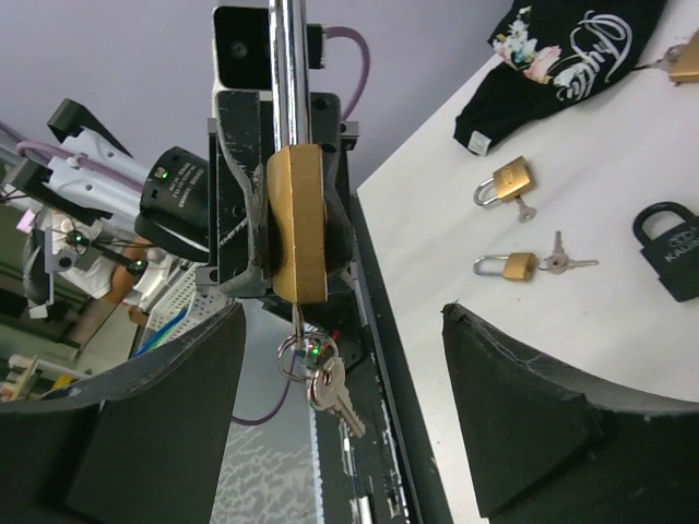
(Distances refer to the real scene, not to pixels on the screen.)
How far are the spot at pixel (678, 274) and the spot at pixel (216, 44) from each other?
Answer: ~0.345 m
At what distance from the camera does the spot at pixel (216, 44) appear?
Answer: ~0.219 m
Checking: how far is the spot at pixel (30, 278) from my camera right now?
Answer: ~0.729 m
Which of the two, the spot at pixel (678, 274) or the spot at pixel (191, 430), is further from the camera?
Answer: the spot at pixel (678, 274)
